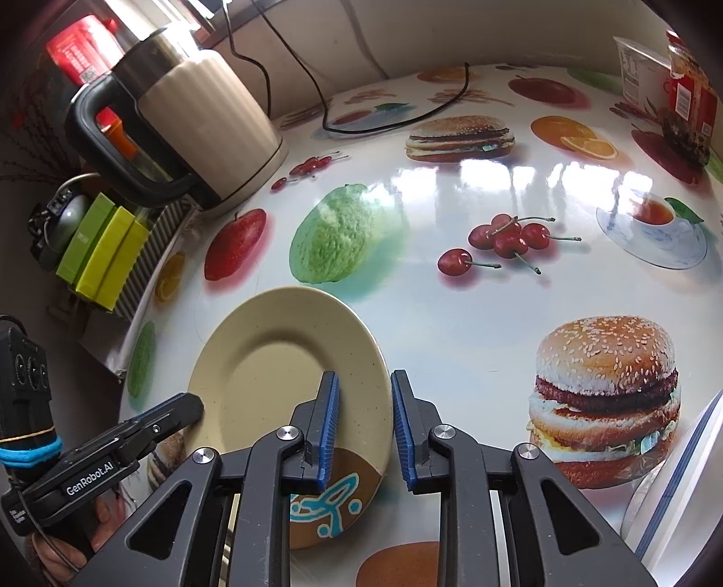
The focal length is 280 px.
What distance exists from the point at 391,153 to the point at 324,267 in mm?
121

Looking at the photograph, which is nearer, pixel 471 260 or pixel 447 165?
pixel 471 260

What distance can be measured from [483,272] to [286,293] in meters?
0.111

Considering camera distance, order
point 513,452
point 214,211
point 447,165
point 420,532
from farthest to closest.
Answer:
point 214,211 > point 447,165 > point 420,532 > point 513,452

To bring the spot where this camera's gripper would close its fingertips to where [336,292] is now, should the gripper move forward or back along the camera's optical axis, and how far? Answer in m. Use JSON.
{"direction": "forward", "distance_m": 0.038}

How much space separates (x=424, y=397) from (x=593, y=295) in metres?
0.102

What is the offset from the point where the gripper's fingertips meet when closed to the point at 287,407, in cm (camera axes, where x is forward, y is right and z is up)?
(0.9, -4.1, -1.7)

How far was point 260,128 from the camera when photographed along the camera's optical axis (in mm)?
249

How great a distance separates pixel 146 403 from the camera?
208 mm

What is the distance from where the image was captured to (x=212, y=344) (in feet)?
0.559

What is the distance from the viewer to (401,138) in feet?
0.711

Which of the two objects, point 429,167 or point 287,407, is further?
point 429,167

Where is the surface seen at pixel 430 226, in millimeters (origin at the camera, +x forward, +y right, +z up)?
(161, 43, 49)

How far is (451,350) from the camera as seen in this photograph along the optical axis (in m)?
0.126

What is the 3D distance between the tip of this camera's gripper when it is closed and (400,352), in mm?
24

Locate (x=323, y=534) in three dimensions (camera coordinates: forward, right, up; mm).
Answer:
(89, -16, -99)

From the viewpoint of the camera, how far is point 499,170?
0.160m

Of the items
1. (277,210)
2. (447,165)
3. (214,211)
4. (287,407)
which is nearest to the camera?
(287,407)

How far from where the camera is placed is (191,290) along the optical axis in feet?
0.795

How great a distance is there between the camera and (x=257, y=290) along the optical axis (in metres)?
0.198

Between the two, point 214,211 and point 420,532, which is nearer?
point 420,532

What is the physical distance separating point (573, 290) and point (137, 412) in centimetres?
38.4

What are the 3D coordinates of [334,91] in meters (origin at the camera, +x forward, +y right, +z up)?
(0.354, -0.044, 0.352)

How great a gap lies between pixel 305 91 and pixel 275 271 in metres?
0.363

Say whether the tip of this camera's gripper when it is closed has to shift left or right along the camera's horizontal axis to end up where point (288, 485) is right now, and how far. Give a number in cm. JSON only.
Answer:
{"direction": "left", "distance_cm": 2.2}

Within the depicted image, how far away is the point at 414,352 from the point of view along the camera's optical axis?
13.3cm

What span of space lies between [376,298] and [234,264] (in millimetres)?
144
